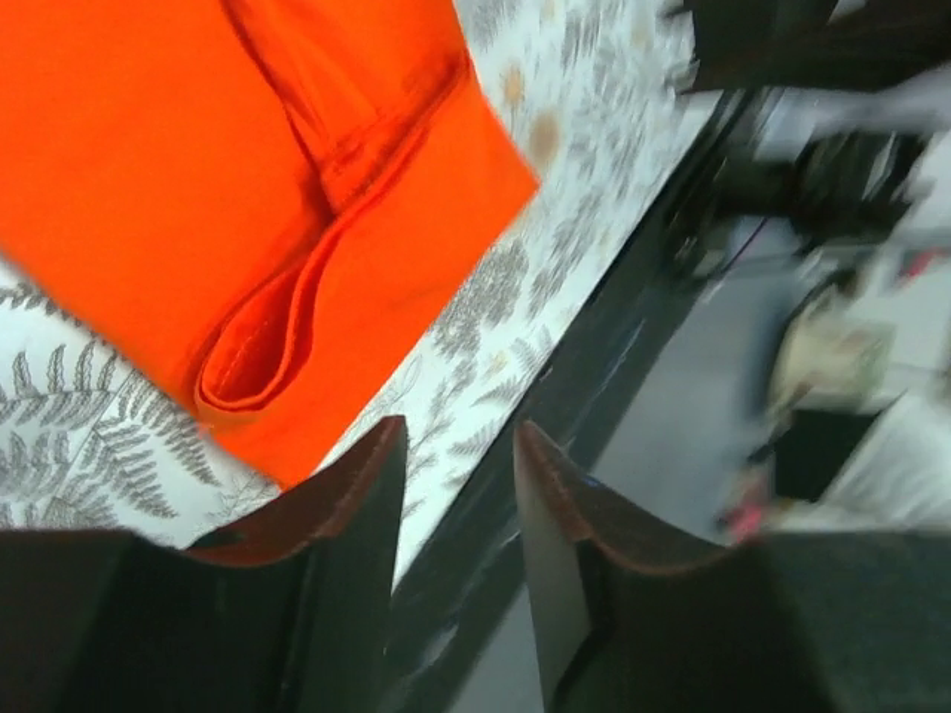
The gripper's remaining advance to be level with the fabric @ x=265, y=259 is 7.8 cm.
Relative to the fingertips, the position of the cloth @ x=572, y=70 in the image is higher.
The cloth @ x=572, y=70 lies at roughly 32.9 cm from the camera.
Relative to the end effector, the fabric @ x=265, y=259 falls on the left.
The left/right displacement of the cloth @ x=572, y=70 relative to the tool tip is 6.2 cm to the right.
